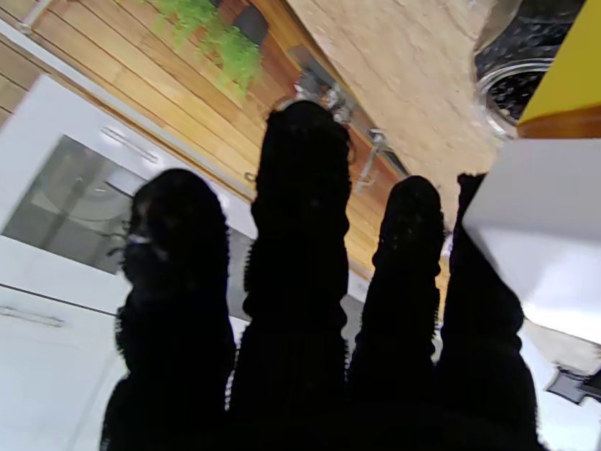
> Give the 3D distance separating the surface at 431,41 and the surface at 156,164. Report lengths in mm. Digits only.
368
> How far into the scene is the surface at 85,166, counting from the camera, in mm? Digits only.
478
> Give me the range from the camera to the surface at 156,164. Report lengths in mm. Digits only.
531
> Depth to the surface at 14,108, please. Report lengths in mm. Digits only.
432
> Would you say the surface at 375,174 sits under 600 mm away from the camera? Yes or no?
No.
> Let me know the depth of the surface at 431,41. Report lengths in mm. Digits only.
415
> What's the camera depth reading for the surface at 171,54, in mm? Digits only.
527
